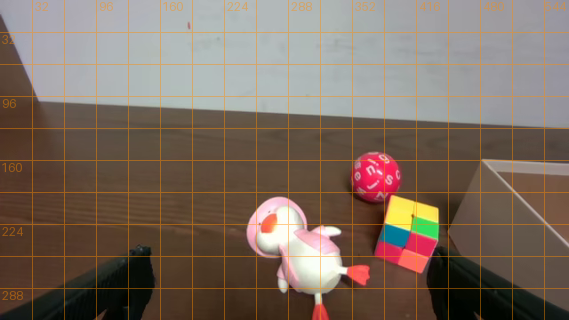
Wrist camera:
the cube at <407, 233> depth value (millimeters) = 271
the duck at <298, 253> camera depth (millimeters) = 250
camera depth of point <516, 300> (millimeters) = 61
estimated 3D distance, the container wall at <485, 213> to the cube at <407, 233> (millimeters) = 87
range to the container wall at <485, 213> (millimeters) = 285
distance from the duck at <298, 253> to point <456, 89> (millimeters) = 511
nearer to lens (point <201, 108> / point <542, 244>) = point <542, 244>
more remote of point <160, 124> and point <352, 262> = point <160, 124>
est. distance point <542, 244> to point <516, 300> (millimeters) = 217
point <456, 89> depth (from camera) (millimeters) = 572
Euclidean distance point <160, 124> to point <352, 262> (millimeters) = 433
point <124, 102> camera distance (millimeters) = 603
